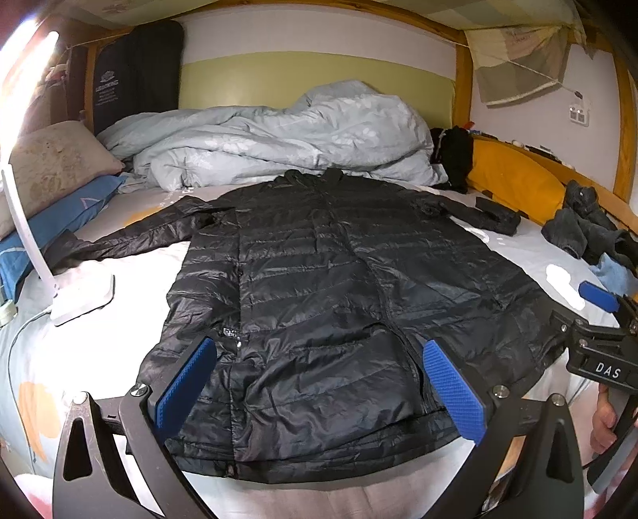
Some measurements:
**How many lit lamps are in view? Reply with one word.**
One

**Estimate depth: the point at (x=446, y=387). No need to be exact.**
Estimated at 3 inches.

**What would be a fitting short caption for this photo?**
Black puffer jacket on a bed

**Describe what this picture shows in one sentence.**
A black quilted jacket is spread out on a bed with a rumpled pale grey duvet behind it, a lit white lamp at the left, and gripper jaws with blue pads in the foreground.

